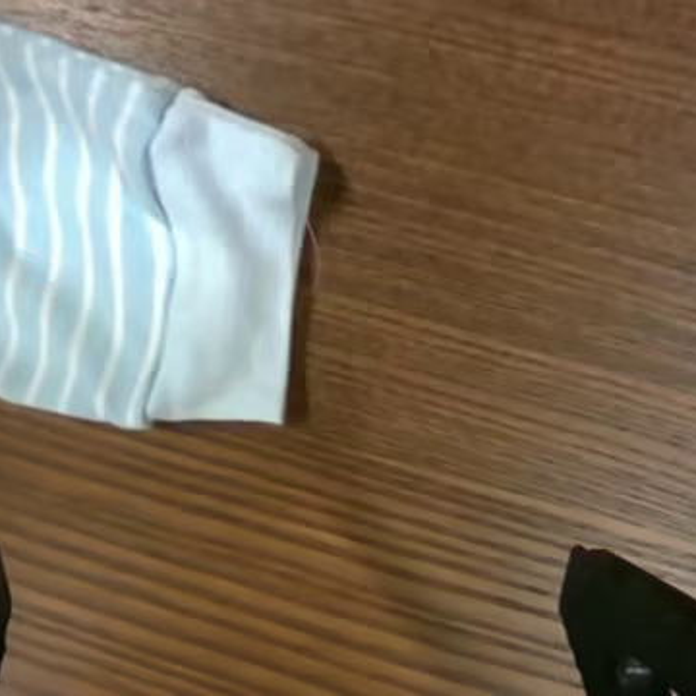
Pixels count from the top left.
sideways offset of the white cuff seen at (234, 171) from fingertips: left by 15 millimeters
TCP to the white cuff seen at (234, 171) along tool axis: 70 millimeters
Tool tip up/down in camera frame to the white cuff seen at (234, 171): up
